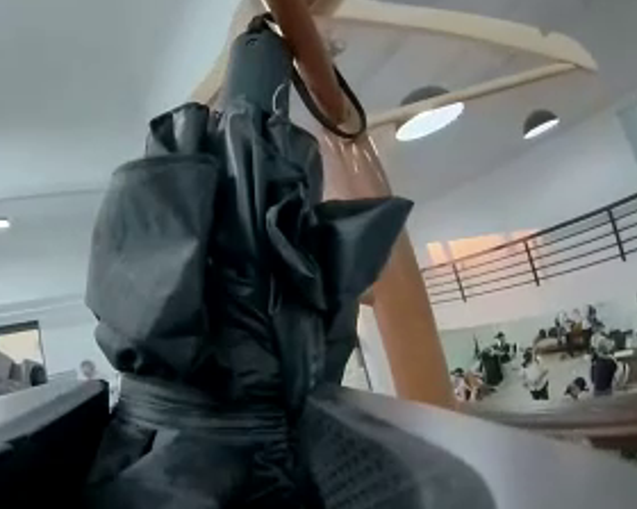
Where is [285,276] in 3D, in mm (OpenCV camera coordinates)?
(-9, 6, 98)

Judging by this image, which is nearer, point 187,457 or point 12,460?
point 12,460

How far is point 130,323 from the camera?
7.8 cm

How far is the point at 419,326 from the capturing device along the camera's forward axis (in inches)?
8.21

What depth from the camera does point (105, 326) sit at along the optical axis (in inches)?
3.21

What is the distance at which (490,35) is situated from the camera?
9.69 inches

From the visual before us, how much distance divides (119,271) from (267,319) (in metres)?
0.043

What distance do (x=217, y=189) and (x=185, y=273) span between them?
1.01 inches

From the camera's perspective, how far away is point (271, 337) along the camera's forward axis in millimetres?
97

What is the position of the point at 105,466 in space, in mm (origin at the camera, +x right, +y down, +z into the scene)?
(-55, 64, 79)

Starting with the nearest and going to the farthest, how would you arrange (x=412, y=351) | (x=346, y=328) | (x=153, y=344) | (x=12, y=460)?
(x=12, y=460) → (x=153, y=344) → (x=346, y=328) → (x=412, y=351)

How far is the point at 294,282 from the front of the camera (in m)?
0.099

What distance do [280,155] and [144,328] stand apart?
0.210 ft

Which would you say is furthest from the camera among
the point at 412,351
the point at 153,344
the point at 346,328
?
the point at 412,351

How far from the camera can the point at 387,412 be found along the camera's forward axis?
0.090m

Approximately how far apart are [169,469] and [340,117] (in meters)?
0.195

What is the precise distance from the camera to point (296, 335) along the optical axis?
10.0 cm

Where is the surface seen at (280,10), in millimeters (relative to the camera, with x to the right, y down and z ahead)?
(-11, -119, 146)

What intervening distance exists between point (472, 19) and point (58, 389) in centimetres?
35.0

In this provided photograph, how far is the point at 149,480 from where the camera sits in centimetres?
7.6

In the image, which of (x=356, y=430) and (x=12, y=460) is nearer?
(x=12, y=460)

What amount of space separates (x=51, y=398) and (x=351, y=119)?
0.207 meters

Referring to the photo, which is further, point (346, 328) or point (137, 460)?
point (346, 328)
